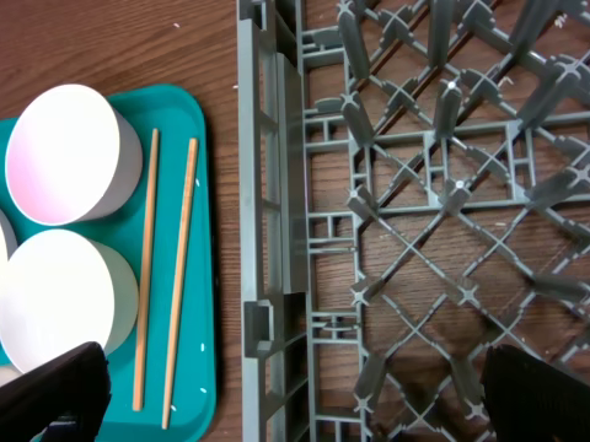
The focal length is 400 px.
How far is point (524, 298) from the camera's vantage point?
0.246m

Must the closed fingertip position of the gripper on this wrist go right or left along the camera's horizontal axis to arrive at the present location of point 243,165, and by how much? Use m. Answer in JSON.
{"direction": "left", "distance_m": 0.028}

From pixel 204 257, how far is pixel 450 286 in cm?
19.0

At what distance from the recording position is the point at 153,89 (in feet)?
1.136

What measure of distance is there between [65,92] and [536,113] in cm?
35.4

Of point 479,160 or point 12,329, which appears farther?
point 12,329

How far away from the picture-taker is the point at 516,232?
10.36 inches

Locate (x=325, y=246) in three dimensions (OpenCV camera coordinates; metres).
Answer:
(0.023, 0.019, 0.300)

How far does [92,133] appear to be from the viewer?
1.186ft

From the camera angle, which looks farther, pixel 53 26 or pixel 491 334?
pixel 53 26

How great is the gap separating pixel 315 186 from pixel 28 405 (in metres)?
0.255

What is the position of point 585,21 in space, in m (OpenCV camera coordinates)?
(0.186, -0.128, 0.251)

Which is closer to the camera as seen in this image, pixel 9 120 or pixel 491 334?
pixel 491 334

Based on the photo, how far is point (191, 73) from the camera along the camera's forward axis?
0.356m

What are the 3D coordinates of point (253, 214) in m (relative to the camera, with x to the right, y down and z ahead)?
(-0.022, -0.004, 0.214)

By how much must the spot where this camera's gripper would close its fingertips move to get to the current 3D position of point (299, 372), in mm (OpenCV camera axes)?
(3, 70, 180)

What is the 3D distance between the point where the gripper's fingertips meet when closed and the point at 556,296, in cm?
17.9

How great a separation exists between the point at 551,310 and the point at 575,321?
0.015 m

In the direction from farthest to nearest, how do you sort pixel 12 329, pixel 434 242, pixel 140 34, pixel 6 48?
1. pixel 6 48
2. pixel 140 34
3. pixel 12 329
4. pixel 434 242

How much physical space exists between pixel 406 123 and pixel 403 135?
23 millimetres

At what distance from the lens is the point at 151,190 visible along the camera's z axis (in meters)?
0.347

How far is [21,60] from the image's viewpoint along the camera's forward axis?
42.2 centimetres

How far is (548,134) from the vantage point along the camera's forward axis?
249mm

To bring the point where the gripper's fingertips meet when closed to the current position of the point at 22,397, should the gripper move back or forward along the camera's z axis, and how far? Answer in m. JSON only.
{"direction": "back", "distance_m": 0.028}

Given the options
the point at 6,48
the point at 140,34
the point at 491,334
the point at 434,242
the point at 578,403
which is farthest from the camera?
the point at 6,48

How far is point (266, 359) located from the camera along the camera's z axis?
0.708 ft

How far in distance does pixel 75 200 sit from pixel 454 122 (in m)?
0.321
